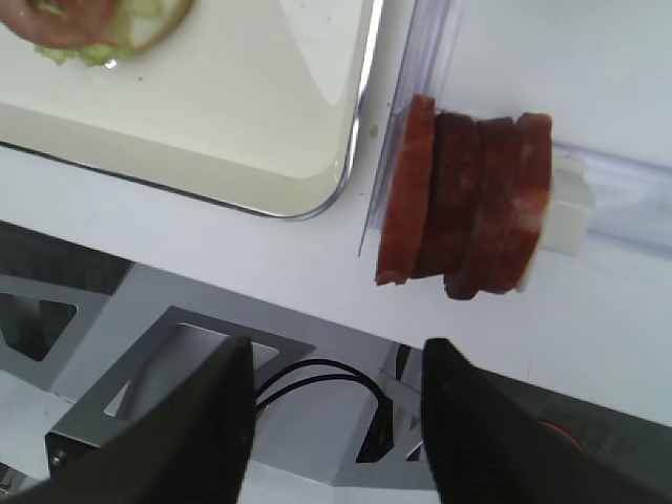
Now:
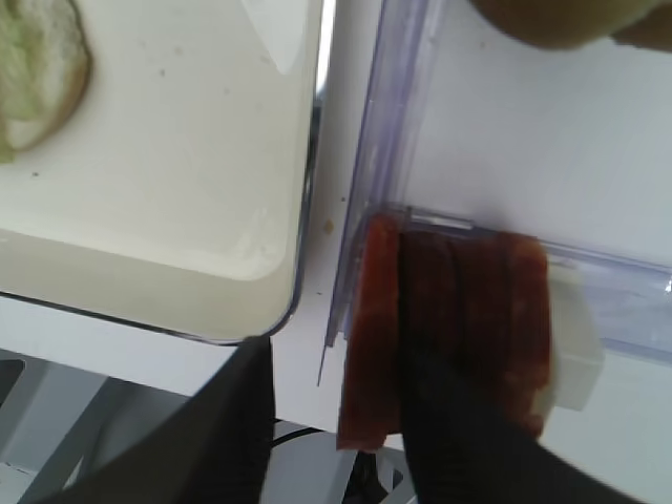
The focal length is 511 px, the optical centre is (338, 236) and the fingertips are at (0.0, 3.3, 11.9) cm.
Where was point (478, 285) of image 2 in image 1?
[496, 137]
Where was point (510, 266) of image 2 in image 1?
[523, 126]
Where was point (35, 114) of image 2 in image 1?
[155, 14]
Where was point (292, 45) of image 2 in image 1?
out of view
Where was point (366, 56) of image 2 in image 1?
out of view
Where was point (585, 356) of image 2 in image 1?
[578, 204]
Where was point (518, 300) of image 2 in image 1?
[527, 145]
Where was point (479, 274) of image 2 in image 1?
[498, 131]
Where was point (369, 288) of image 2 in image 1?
[411, 132]
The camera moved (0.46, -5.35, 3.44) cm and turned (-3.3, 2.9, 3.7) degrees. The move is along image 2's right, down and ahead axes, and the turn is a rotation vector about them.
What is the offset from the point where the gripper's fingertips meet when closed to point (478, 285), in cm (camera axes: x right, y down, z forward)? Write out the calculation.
Same point in image 1: (496, 137)
Lens distortion: small
With the camera's turn undone = (496, 137) rotated by (3.3, -2.9, -3.7) degrees = (462, 98)
Disparity in y = 98 - 285 = -187 px
Pixels from centre = 98 - 236 = -138 px
Depth = (focal length * move down - pixels from centre * move ahead) / disparity = (511 * (-5.35) - (-138) * 3.44) / (-187) = (-2733.85 - (-474.72)) / (-187) = -2259.13 / (-187) = 12.1 cm
Right of the camera = (x - centre x) * depth / focal length = (478 - 338) * 12.1 / 511 = 3.3 cm
Down from the camera = (y - centre y) * depth / focal length = (285 - 236) * 12.1 / 511 = 1.2 cm
From the fingertips = (right, down, depth) - fingertips = (3.3, 1.2, 12.1) - (0.0, 3.3, 11.9) = (3.3, -2.1, 0.2) cm
Would closing now pinch that exact spot? no
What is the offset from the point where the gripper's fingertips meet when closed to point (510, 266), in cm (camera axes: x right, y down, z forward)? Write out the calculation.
Same point in image 1: (523, 126)
Lens distortion: small
With the camera's turn undone = (523, 126) rotated by (3.3, -2.9, -3.7) degrees = (488, 86)
Disparity in y = 86 - 266 = -180 px
Pixels from centre = 86 - 236 = -150 px
Depth = (focal length * move down - pixels from centre * move ahead) / disparity = (511 * (-5.35) - (-150) * 3.44) / (-180) = (-2733.85 - (-516)) / (-180) = -2217.85 / (-180) = 12.3 cm
Right of the camera = (x - centre x) * depth / focal length = (510 - 338) * 12.3 / 511 = 4.1 cm
Down from the camera = (y - centre y) * depth / focal length = (266 - 236) * 12.3 / 511 = 0.7 cm
From the fingertips = (right, down, depth) - fingertips = (4.1, 0.7, 12.3) - (0.0, 3.3, 11.9) = (4.1, -2.6, 0.4) cm
Would closing now pinch that exact spot? no
